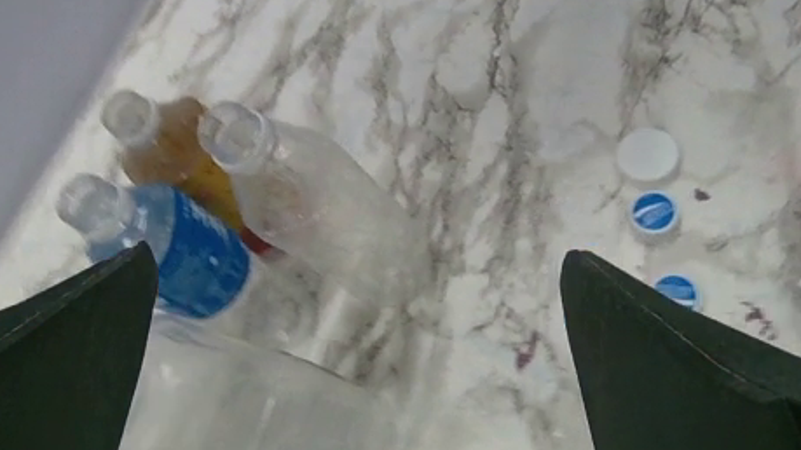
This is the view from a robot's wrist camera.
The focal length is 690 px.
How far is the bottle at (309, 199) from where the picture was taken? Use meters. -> 0.350 m.
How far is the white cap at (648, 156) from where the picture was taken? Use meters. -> 0.442 m.
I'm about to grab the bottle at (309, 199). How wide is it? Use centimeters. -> 6.5 cm.
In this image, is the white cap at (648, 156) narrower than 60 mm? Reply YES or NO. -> YES.
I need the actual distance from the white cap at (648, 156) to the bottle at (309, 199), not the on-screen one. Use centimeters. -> 22.9 cm.
